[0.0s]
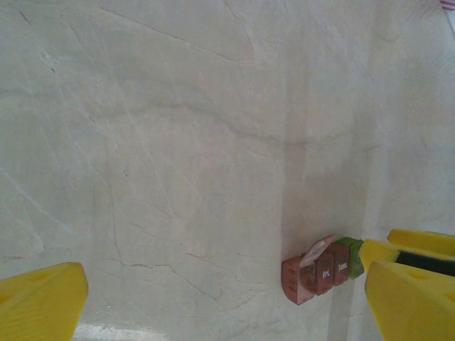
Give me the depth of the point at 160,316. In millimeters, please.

207

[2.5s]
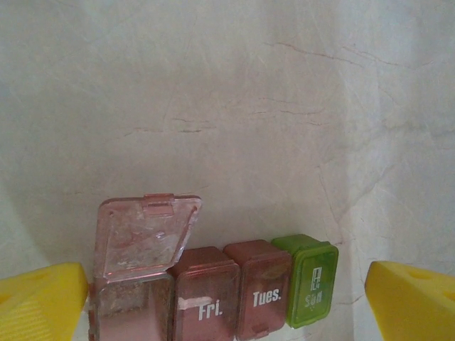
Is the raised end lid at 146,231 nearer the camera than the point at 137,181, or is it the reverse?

raised end lid at 146,231

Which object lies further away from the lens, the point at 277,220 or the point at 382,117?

point at 382,117

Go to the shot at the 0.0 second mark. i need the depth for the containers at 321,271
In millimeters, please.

277

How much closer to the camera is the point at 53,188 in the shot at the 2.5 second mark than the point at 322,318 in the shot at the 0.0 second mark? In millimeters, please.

231

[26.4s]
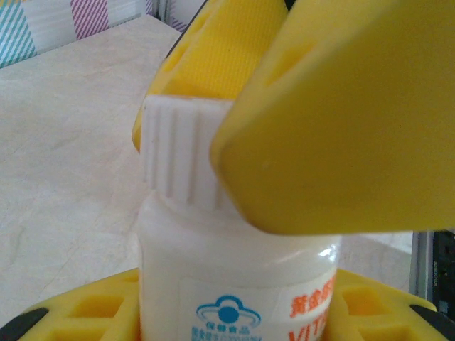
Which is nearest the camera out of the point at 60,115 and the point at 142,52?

point at 60,115

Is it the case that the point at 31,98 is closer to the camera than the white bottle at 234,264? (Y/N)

N

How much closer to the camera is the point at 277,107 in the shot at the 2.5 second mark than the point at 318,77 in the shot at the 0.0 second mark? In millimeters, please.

139

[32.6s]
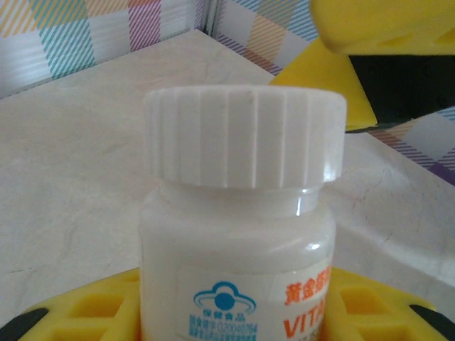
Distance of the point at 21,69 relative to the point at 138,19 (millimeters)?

244

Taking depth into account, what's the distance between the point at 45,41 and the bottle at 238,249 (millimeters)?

533

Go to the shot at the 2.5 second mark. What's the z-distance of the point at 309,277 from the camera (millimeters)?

133

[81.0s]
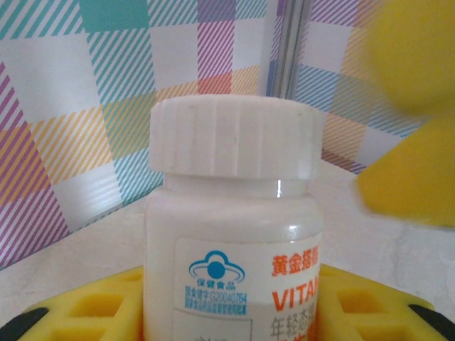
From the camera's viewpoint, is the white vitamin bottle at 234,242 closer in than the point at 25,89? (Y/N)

Y

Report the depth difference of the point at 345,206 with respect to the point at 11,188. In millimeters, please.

148

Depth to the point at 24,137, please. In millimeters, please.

318

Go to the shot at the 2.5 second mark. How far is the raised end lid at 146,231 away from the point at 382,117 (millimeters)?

166

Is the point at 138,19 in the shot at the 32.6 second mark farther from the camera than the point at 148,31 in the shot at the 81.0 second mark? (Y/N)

Y

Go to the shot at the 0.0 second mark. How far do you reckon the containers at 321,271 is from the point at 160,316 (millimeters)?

160

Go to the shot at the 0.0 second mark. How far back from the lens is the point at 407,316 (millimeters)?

74

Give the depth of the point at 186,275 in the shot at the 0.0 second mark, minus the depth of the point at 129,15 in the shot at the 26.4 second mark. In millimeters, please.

-429

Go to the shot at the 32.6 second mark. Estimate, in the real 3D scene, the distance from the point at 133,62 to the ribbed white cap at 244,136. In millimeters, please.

583

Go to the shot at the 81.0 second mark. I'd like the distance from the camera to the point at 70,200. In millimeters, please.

392

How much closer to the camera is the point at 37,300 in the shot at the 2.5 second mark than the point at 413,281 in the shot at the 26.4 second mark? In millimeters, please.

330

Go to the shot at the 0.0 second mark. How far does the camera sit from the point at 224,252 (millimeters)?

235

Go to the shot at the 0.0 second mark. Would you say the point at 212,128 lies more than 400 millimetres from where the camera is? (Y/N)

N

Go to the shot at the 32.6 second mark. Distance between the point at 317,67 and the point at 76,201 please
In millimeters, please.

327

